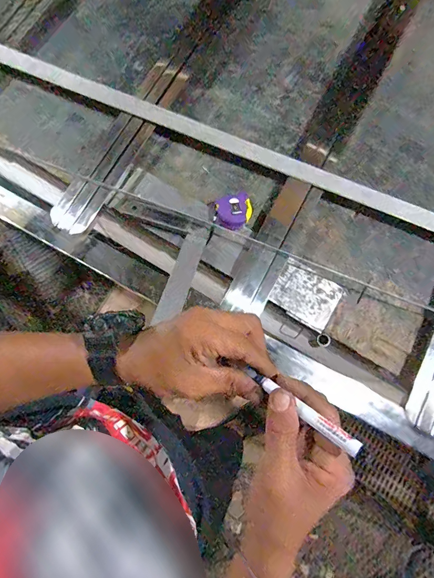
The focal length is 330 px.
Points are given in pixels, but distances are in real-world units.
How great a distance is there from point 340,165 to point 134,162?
454mm

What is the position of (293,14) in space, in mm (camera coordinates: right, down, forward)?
(199, -710, 837)

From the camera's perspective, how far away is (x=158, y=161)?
71.1 cm

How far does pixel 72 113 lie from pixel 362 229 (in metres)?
0.70

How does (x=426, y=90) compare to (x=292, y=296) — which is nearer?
(x=292, y=296)

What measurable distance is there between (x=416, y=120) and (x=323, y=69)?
25.4cm

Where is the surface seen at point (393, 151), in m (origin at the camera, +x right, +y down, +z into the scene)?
(0.406, -0.317, 0.755)

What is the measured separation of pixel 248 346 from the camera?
276mm

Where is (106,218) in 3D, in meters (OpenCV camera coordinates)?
(-0.232, -0.146, 0.678)

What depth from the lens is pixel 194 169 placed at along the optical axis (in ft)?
2.34

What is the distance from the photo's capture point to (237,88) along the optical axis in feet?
2.50

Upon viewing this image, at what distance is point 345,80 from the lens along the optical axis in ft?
2.57

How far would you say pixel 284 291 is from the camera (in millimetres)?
661

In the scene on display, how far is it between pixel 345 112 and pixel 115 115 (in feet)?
1.74

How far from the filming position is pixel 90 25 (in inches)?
30.18

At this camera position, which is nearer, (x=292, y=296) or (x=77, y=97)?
(x=292, y=296)

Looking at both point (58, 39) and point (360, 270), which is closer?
point (360, 270)

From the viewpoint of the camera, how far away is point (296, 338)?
0.69 meters

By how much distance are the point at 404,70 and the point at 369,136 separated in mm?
200

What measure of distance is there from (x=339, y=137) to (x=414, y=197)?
0.693ft

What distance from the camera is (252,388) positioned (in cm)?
28.1
